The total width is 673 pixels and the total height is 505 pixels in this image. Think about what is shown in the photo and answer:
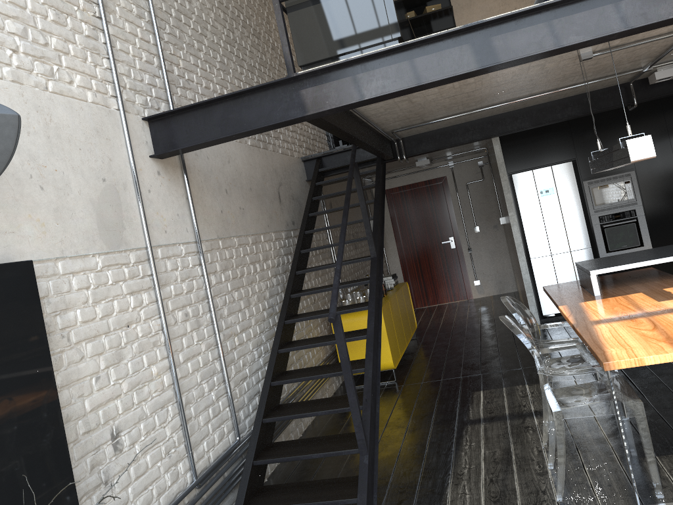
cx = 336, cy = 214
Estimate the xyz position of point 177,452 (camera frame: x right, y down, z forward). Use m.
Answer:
(-0.85, 1.27, 3.11)

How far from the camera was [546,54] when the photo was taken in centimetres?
298

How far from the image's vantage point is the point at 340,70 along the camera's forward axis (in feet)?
10.6

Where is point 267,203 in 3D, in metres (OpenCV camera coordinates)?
(-0.62, -0.10, 5.23)

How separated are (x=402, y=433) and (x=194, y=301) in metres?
1.95

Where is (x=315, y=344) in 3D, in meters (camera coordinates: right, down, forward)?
(-0.15, 0.92, 4.10)

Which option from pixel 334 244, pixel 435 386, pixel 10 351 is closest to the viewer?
pixel 10 351

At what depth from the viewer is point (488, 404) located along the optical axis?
15.3 feet

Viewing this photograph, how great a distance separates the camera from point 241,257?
14.6 ft

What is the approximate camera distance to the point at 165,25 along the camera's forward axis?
4.08 m

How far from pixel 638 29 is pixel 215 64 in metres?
3.14

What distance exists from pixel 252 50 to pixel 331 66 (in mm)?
2777

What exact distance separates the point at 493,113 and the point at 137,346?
14.4 feet

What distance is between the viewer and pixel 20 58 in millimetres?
2593

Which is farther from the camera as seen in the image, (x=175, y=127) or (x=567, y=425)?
(x=567, y=425)

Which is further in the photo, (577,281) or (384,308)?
(384,308)

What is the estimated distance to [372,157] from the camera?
6216mm

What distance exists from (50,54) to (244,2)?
337 cm

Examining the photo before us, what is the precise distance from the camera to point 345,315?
5973 millimetres

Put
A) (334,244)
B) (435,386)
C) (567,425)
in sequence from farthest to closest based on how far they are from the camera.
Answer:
1. (435,386)
2. (334,244)
3. (567,425)

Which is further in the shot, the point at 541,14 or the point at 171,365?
the point at 171,365

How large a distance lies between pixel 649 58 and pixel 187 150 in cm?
387

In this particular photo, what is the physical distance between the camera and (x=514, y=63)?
303 cm
